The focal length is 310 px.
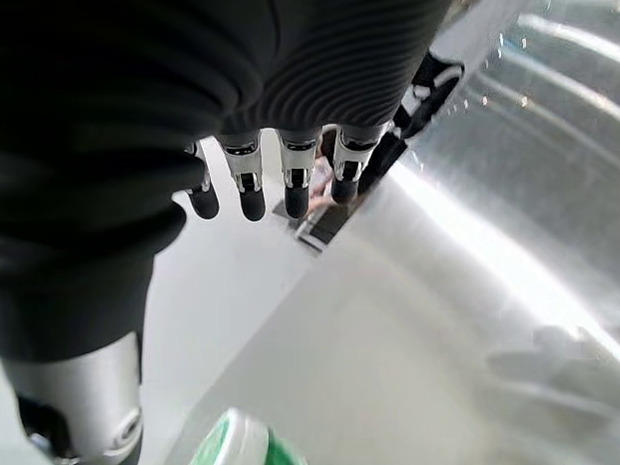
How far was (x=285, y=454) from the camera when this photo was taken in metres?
0.114

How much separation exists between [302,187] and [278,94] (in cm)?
10.3

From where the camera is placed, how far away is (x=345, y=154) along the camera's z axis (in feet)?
0.458

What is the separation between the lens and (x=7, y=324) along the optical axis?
4.5cm

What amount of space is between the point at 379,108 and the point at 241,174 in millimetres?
104

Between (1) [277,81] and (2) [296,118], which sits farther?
(2) [296,118]

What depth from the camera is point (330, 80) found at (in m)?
0.079

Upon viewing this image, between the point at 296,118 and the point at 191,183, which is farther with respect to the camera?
the point at 296,118

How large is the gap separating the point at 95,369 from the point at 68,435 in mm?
15

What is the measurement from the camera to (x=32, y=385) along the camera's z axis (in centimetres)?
4.9

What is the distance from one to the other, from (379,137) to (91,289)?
10.7 centimetres

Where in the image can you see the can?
(241,445)

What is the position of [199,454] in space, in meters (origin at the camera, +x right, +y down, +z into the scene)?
(-0.045, 0.090, 0.122)

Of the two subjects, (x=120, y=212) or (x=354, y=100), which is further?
(x=354, y=100)

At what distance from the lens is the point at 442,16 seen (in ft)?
0.220

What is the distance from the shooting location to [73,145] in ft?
0.134

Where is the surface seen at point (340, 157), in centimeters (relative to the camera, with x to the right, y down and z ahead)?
(1.4, -3.4, 14.5)

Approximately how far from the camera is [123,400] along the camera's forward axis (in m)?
0.059
